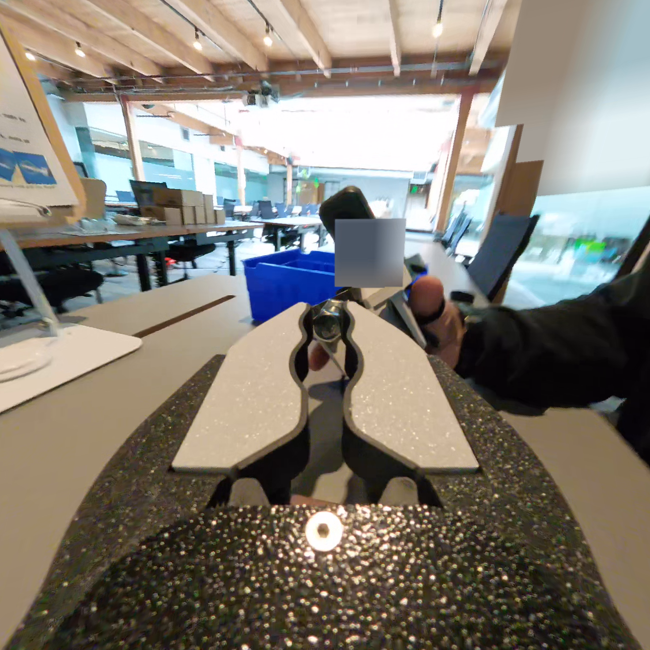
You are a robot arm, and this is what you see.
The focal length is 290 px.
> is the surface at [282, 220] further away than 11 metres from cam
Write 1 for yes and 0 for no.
0
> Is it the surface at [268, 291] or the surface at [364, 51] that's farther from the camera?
surface at [364, 51]
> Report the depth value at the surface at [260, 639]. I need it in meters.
0.04
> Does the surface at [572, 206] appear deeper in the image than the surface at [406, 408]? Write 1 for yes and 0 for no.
1
